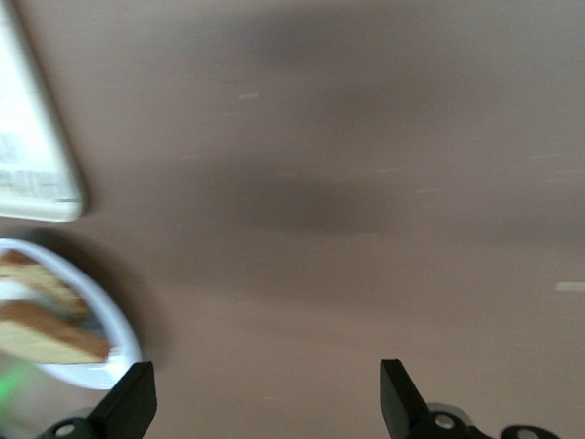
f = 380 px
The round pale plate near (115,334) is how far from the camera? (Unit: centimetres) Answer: 40.7
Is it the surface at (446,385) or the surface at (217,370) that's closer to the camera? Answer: surface at (446,385)
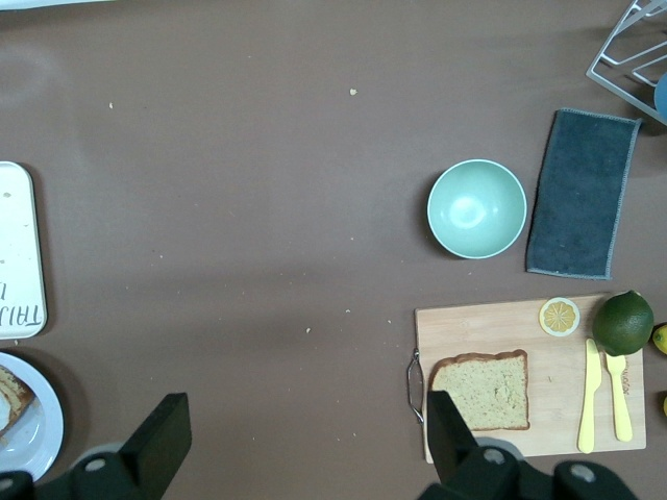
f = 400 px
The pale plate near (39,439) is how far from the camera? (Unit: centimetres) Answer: 61.2
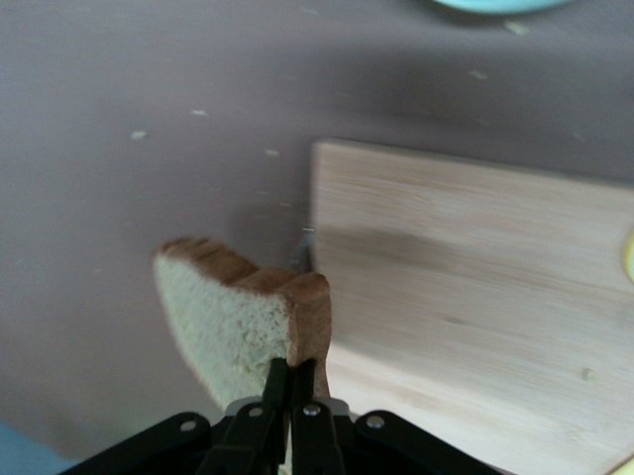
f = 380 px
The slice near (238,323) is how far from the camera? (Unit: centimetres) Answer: 17.1
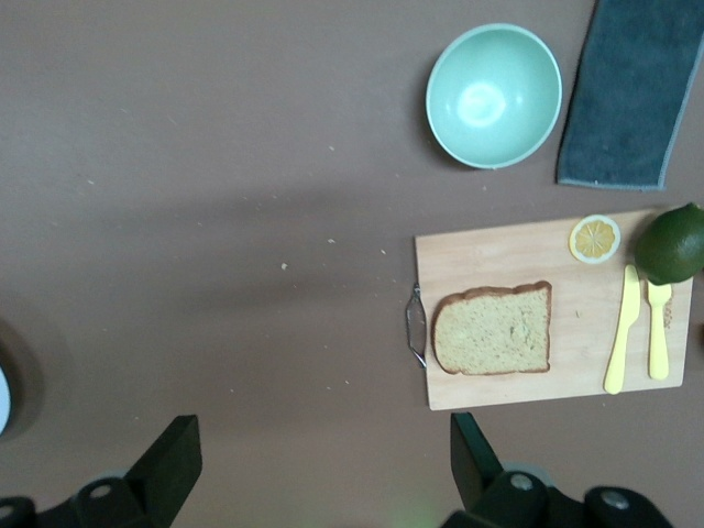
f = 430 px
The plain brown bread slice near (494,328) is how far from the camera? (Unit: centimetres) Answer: 52.9
